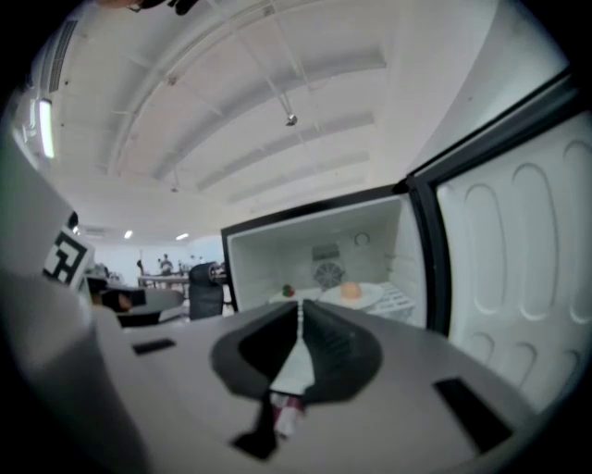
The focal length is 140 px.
Could you check if pixel [348, 205] is closer to the camera than 56 cm? (Y/N)
Y
I'd like the distance from the camera to pixel [413, 236]. [centimeters]
19.1 cm
Can you tell how far pixel [196, 292] is from the camera? [centimeters]
81.6 cm
Is it pixel [265, 283] or pixel [228, 268] that's farther from the camera?
Pixel [265, 283]
Compute the depth of pixel [343, 274] in camera coordinates. [centimeters]
40.8 cm
depth of pixel [365, 238]
[centimeters]
39.6 cm
